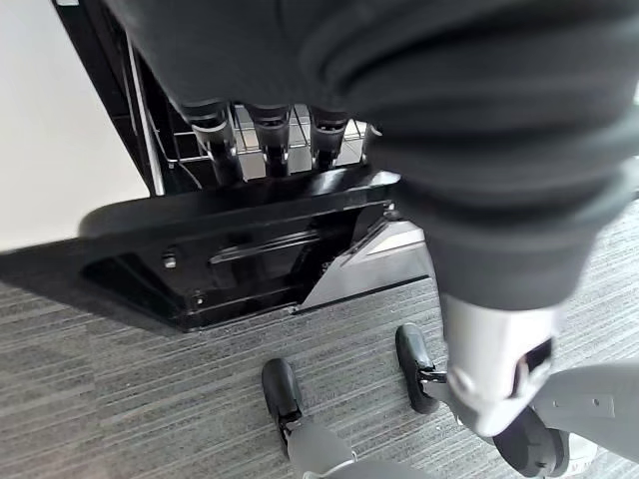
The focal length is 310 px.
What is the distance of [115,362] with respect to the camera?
2.041 feet

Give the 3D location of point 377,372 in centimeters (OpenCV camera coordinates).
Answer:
(11.9, 26.7, 71.7)

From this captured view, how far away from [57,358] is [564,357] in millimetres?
1161

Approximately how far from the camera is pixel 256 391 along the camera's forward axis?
65.6 cm

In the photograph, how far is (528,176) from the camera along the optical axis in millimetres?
58

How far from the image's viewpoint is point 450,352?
0.12 m

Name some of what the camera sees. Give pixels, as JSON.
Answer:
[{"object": "lowered black door", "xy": [240, 259]}]

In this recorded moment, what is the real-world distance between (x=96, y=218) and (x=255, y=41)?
112mm

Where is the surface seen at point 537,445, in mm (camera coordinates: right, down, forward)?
(244, 219, 360)

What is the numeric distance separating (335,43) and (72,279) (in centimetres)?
17.1

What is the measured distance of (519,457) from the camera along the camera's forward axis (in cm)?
37.8

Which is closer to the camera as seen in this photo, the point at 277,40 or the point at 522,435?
the point at 277,40

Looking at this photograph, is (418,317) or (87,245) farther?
(418,317)

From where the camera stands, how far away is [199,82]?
0.08m

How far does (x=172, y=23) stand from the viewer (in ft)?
0.21

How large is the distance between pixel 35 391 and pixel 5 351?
0.10 meters

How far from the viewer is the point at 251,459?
61.9 cm

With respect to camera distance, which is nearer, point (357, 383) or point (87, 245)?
point (87, 245)
